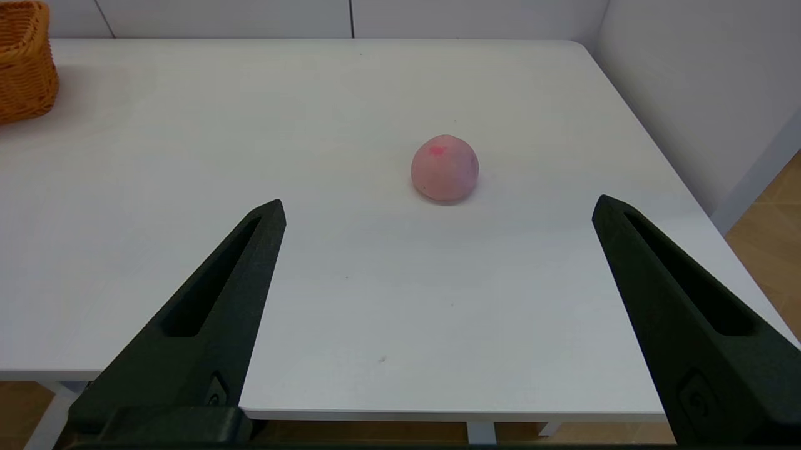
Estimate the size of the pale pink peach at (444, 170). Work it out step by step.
Real size ≈ 6.0 cm
Edge pixels: (439, 200), (450, 135)
Apparent size = sqrt((450 - 439)^2 + (200 - 135)^2) = 66 px
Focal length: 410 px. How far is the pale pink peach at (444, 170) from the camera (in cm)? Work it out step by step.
Distance = focal length * real size / apparent size = 410 * 6.0 / 66 = 37.3 cm
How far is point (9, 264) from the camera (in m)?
0.329
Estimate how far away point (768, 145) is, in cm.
33.8
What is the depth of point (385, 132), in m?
0.471
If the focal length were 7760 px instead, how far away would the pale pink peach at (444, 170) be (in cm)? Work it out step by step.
Distance = focal length * real size / apparent size = 7760 * 6.0 / 66 = 705.5 cm
